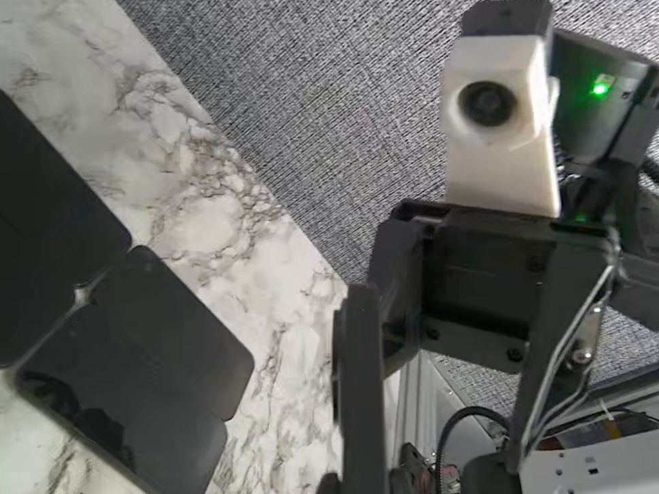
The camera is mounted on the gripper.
Input: Please tell me the depth of the spot at (245, 97) as seen from the camera.
Output: Approximately 24.8 inches.
Input: Give me the depth of the spot at (101, 342).
Output: 12.9 inches or so.
Input: Which is at a greater distance from the camera, the spot at (613, 153) or the spot at (501, 231)?
Output: The spot at (613, 153), it's more distant.
Input: What's the camera depth reading for the spot at (79, 61)?
Output: It's roughly 17.4 inches from the lens.
Input: Looking at this photo, would you say the spot at (224, 201) is nearer to the camera than the spot at (183, 401)? Answer yes or no.
Output: no
